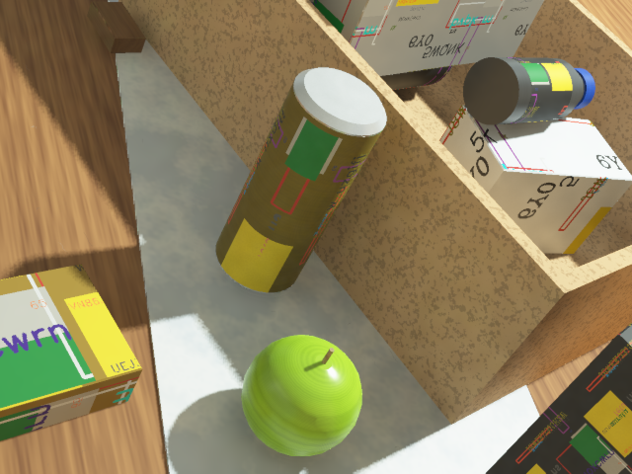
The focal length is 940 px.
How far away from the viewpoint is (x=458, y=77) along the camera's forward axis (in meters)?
0.842

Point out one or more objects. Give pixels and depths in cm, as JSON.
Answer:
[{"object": "box", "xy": [542, 175], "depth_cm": 62.2}, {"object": "block", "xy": [116, 27], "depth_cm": 66.4}, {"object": "can", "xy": [299, 179], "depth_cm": 49.5}]

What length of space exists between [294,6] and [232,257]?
15.8 cm

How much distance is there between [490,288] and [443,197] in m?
0.056

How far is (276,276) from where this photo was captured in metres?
0.545

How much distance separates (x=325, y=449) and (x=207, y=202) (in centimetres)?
19.6

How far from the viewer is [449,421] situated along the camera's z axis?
1.792 feet

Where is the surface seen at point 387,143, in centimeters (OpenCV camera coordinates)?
(4.1, -5.4, 53.9)

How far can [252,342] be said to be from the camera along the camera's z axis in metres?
0.529

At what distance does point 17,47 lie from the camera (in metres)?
0.630

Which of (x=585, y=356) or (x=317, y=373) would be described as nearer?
(x=317, y=373)

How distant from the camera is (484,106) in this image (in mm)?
613

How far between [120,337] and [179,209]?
0.136m

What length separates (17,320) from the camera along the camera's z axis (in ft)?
1.460

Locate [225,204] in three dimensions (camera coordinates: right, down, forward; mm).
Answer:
(-57, -20, 601)

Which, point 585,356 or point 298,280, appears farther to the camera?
point 585,356

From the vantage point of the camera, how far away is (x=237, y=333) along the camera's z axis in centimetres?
53.0

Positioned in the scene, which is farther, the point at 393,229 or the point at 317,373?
the point at 393,229
